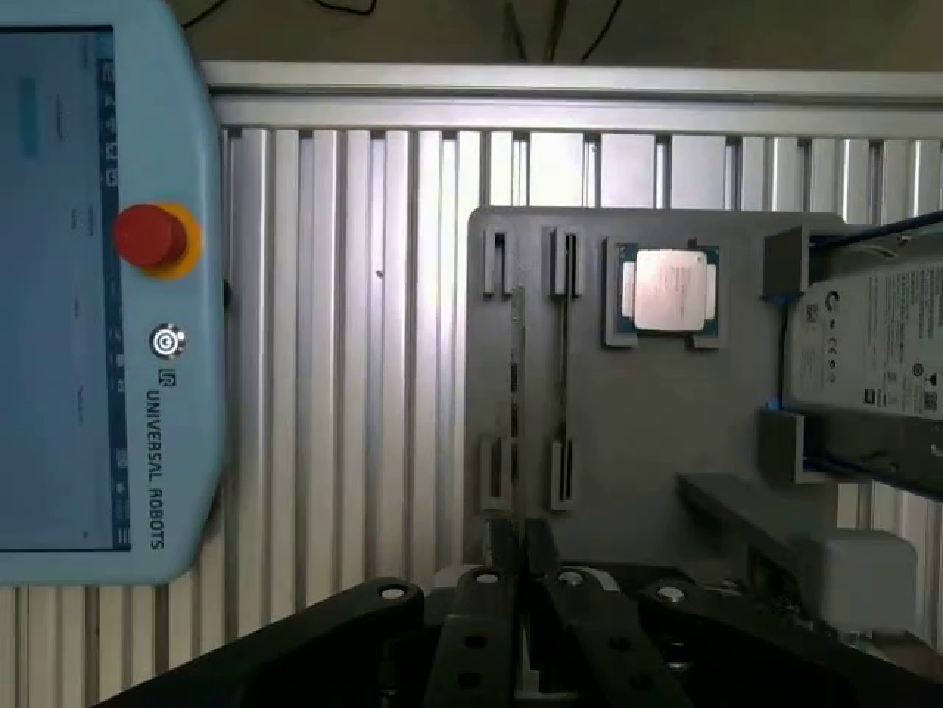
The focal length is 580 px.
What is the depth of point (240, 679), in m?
0.075
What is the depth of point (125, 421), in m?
0.289
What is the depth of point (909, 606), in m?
0.179
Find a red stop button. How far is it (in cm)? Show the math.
Position in the image: (149, 232)
Endpoints: (150, 205), (150, 267)
Apparent size = 267 - 205 = 62 px
True size ≈ 2.8 cm
Depth = focal length * true size / apparent size = 580 * 2.8 / 62 = 26.2 cm
